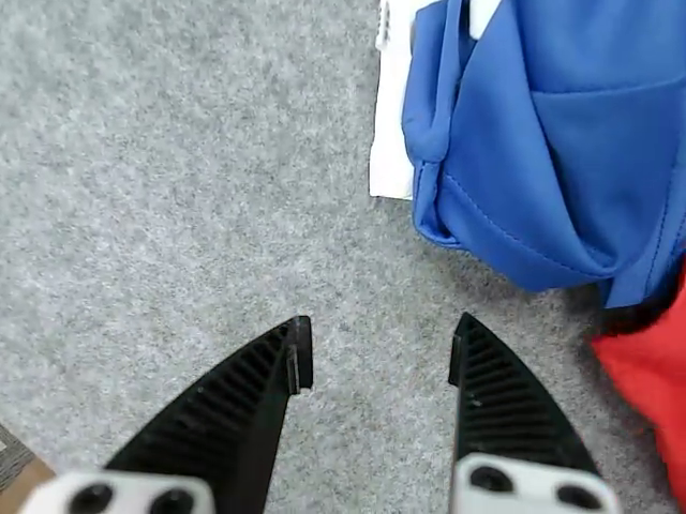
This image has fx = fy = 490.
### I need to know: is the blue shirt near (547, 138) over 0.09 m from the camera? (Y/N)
Y.

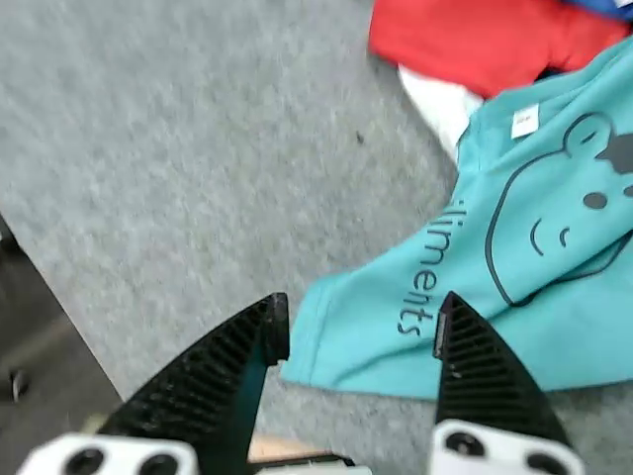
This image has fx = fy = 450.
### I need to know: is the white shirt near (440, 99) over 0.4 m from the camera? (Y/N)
N.

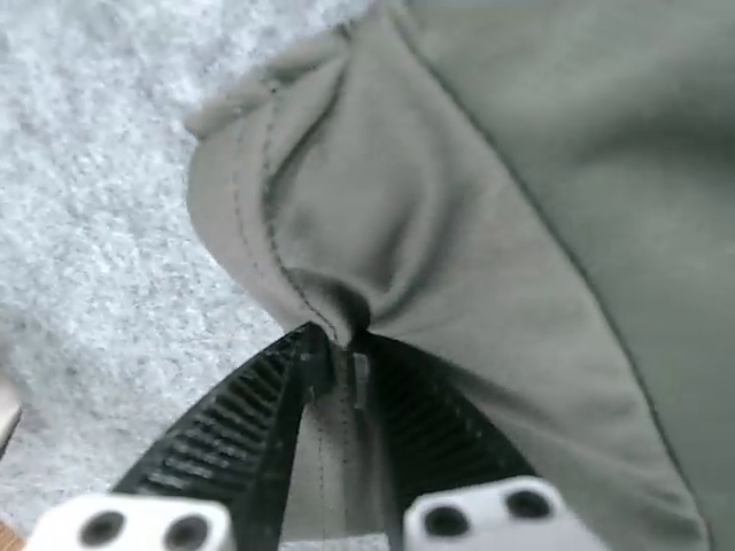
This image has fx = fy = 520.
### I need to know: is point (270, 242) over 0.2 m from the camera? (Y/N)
N.

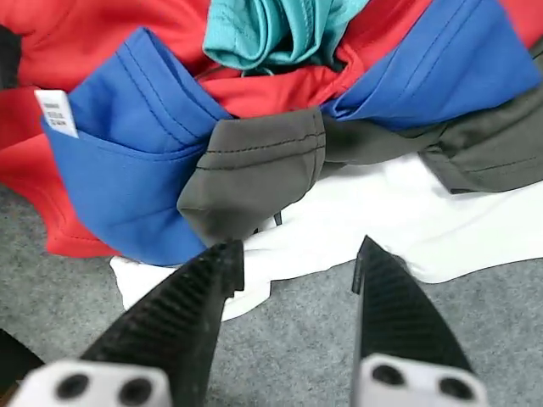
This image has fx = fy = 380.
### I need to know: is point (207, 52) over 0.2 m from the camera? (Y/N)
N.

